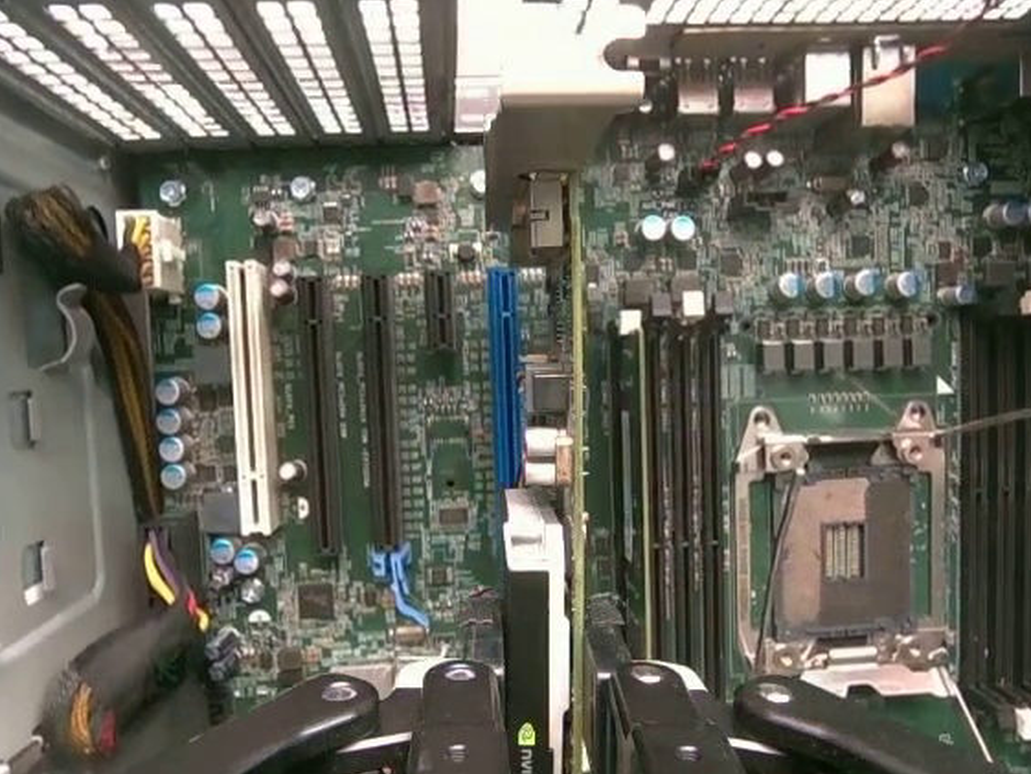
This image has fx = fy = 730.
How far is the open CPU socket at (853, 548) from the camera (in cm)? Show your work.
Physical size ≈ 7.7 cm
Opposite edges: (736, 551), (946, 547)
Size in the image = √((946 - 736)² + (551 - 547)²) = 210 px
Distance = focal length · physical size / size in the image = 730 · 7.7 / 210 = 26.8 cm
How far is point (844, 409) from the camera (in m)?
0.250
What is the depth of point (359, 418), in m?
0.241
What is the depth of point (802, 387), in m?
0.248
